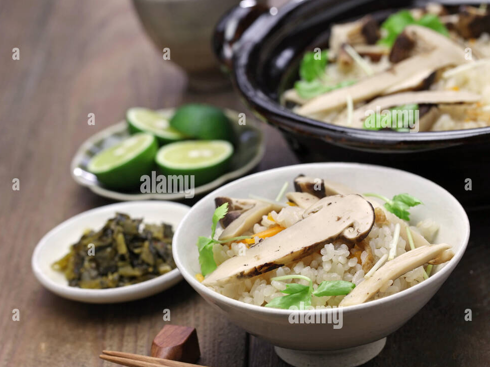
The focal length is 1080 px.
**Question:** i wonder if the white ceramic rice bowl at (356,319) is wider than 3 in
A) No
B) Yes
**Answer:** B)

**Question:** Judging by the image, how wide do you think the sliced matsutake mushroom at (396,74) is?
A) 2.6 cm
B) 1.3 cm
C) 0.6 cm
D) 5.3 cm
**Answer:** A)

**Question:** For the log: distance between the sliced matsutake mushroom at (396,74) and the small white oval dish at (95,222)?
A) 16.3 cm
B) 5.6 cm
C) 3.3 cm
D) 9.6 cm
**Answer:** A)

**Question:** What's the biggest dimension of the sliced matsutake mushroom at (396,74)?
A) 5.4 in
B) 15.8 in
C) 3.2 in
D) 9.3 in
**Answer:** C)

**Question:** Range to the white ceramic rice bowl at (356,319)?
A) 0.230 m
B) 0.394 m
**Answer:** B)

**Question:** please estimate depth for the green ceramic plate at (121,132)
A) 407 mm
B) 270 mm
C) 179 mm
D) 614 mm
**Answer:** D)

